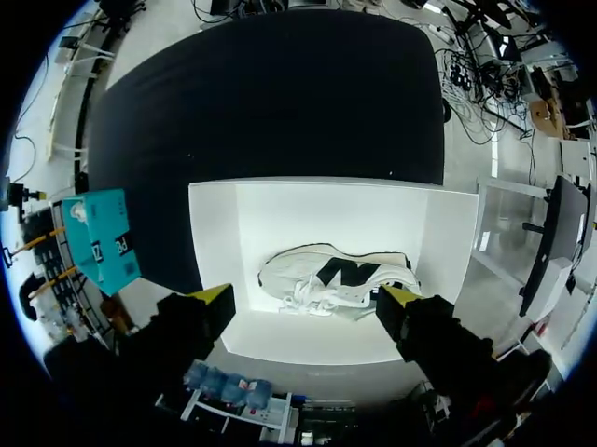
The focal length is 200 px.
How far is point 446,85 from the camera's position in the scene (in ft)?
2.680

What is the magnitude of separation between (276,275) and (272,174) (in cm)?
17.9

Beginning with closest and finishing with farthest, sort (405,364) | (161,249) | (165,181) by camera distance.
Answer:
(165,181)
(161,249)
(405,364)

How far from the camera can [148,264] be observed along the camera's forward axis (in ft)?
1.466

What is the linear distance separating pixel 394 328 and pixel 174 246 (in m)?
0.495

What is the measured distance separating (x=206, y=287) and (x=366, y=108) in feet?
1.293

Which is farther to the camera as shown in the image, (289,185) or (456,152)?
(456,152)

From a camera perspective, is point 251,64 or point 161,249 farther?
point 161,249

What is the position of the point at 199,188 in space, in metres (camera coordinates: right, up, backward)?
(-0.138, 0.041, -0.234)

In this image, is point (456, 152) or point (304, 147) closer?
point (304, 147)

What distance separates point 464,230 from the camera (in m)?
0.212

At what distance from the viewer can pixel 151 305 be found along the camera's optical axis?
1633 mm

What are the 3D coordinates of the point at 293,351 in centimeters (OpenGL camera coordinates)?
(-1.8, -24.7, -30.6)

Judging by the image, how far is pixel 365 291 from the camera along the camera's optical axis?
276mm

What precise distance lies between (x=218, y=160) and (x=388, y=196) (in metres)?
0.326

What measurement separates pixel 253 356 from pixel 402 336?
323 millimetres

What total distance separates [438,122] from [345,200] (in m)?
0.253

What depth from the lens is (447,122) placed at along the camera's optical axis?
89.9cm

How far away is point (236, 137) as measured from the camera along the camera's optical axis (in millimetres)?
333

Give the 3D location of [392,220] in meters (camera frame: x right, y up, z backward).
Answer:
(0.164, -0.002, -0.337)

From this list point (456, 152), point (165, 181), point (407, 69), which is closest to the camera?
point (407, 69)

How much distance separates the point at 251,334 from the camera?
1.129ft

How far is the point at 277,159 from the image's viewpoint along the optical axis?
1.105 ft
